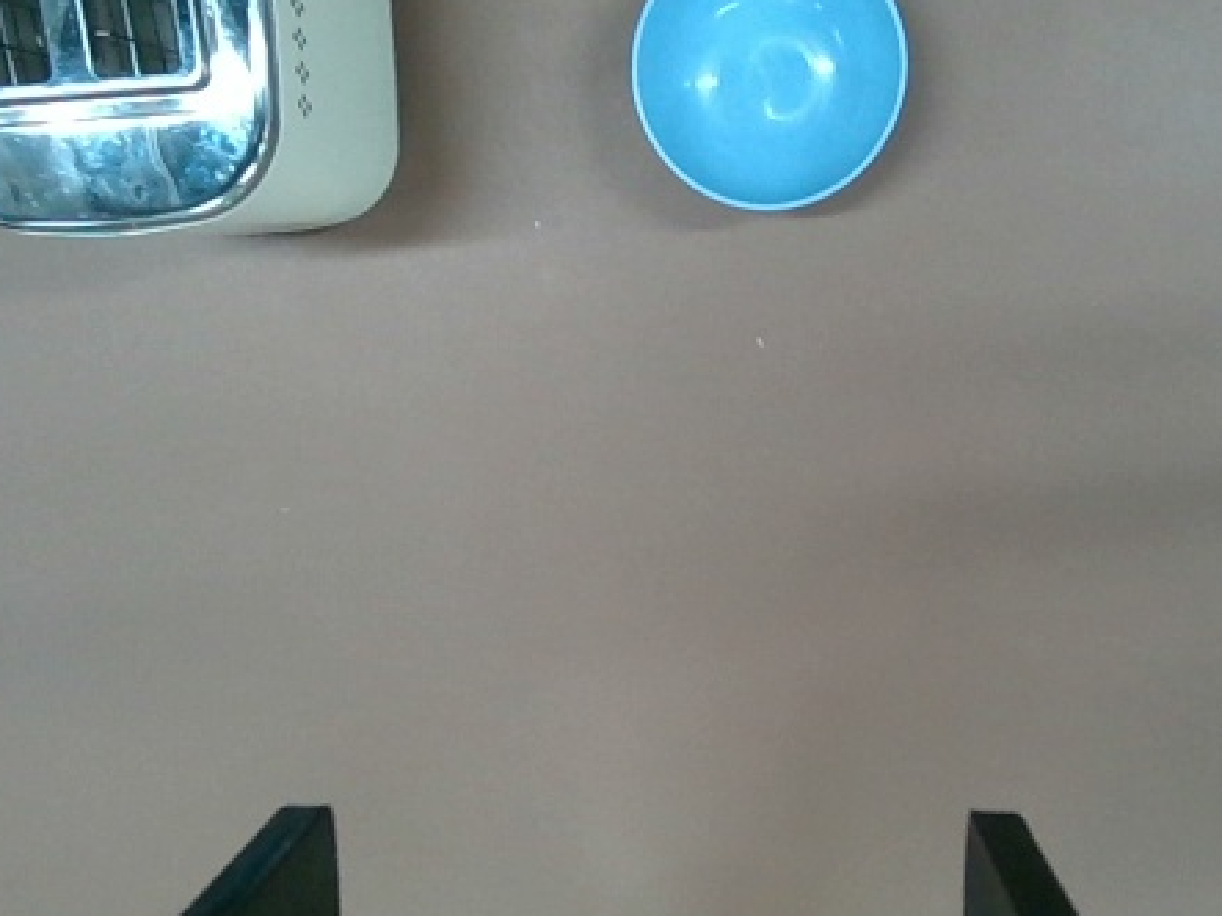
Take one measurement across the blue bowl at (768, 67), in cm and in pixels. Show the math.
Actual span ≈ 13.6 cm
Edge pixels: (633, 66), (906, 66)
Apparent span = 906 - 633 = 273 px
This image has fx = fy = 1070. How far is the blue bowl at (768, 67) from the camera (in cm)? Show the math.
Distance = focal length · actual span / apparent span = 1070 · 13.6 / 273 = 53.3 cm
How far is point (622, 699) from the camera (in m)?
0.648
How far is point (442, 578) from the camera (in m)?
0.635
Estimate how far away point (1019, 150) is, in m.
0.574
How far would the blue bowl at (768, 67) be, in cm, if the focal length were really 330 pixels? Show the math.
Distance = focal length · actual span / apparent span = 330 · 13.6 / 273 = 16.4 cm
